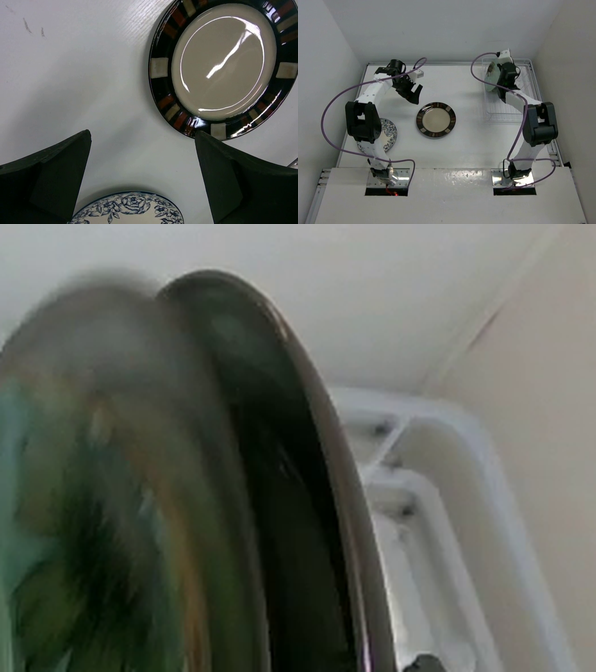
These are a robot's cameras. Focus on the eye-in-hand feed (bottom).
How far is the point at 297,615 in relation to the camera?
0.166 metres

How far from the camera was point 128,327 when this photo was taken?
229 mm

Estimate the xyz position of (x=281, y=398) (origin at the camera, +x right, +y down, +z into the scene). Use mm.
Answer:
(-3, -9, 181)

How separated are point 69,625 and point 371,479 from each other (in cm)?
30.9

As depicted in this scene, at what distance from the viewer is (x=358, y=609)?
13.1 centimetres

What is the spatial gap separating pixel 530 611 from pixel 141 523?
319mm

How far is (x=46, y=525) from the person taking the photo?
9.56 inches

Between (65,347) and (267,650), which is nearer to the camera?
(267,650)

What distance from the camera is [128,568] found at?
211mm

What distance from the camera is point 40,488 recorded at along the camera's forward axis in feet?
0.813

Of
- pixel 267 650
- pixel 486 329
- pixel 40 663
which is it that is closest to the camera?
pixel 267 650

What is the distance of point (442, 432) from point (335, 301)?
0.370 feet

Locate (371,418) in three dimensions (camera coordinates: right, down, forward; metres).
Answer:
(0.046, -0.017, 0.558)

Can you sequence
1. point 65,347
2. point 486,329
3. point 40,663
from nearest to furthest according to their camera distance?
point 40,663
point 65,347
point 486,329

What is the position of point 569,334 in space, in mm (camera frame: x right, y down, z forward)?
(146, -61, 476)

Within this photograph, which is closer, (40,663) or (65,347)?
(40,663)

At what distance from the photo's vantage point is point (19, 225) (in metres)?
0.415

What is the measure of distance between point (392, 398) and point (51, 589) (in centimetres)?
35.7

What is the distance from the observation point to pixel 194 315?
213 mm

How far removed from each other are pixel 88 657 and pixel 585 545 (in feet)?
1.022

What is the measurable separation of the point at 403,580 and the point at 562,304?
172 millimetres

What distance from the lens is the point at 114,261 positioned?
17.47 inches
